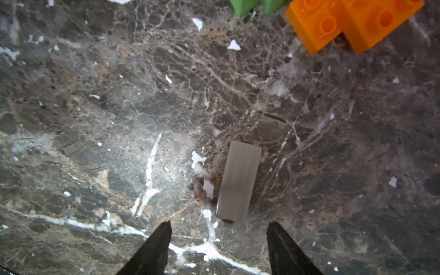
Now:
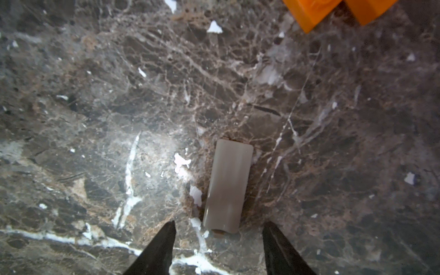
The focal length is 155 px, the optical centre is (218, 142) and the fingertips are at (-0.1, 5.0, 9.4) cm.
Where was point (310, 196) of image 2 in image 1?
[308, 193]
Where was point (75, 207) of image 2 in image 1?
[97, 196]
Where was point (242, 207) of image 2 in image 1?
[249, 201]
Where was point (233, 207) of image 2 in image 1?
[242, 201]
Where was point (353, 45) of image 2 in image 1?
[349, 68]
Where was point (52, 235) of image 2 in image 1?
[73, 221]
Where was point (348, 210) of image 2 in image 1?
[341, 208]
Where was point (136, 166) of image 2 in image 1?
[157, 161]
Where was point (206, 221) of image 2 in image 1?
[217, 212]
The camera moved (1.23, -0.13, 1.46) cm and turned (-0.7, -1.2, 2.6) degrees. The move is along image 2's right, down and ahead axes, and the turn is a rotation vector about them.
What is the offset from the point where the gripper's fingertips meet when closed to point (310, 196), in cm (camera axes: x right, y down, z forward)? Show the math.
Same point in image 1: (308, 193)
Lens distortion: small
With the camera's turn undone = (308, 193) rotated by (0.7, 1.2, -2.6) degrees = (314, 187)
Parallax in y = 187 − 196 = -9 px, too small to triangulate
Estimated depth ≈ 10.4 cm
Right of the camera ≈ 6.2 cm
Down from the camera ≈ 3.4 cm
From the fingertips = (right, down, depth) − fingertips = (6.2, 3.4, 10.4) − (-0.1, 5.0, 9.4) = (6.3, -1.6, 1.0) cm
If I closed now, would that point be between the fingertips? no
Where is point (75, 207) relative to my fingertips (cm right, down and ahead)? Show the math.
Same point in image 1: (97, 196)
Lens distortion: small
With the camera's turn undone = (97, 196) rotated by (0.7, 1.2, -2.6) degrees = (105, 198)
Parallax in x = 105 − 75 = 30 px
Pixels from centre = 105 − 218 = -113 px
Depth = (focal length × move right − pixels from centre × move ahead) / parallax = (155 × 1.23 − (-113) × 1.46) / 30 = (190.65 − (-164.98)) / 30 = 355.63 / 30 = 11.9 cm
Right of the camera ≈ -11.0 cm
Down from the camera ≈ 4.7 cm
From the fingertips = (right, down, depth) − fingertips = (-11.0, 4.7, 11.9) − (-0.1, 5.0, 9.4) = (-10.9, -0.3, 2.5) cm
If I closed now, would that point be between the fingertips? no
